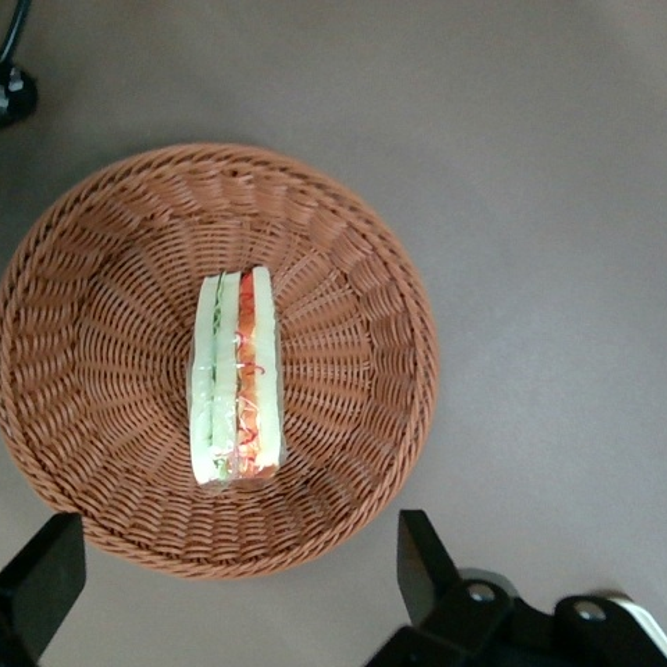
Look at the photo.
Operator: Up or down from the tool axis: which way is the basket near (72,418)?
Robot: down
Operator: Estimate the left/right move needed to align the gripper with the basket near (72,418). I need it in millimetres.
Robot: left by 160
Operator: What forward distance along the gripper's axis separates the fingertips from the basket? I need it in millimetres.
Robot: 224
